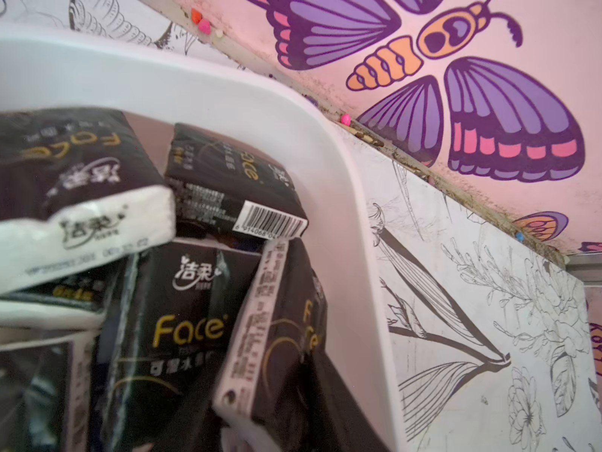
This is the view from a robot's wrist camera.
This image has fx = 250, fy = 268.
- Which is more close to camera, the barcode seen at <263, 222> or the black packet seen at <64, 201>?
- the black packet
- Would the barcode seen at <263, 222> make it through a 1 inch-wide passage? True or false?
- true
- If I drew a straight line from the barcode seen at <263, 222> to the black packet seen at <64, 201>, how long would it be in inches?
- approx. 2.6 inches
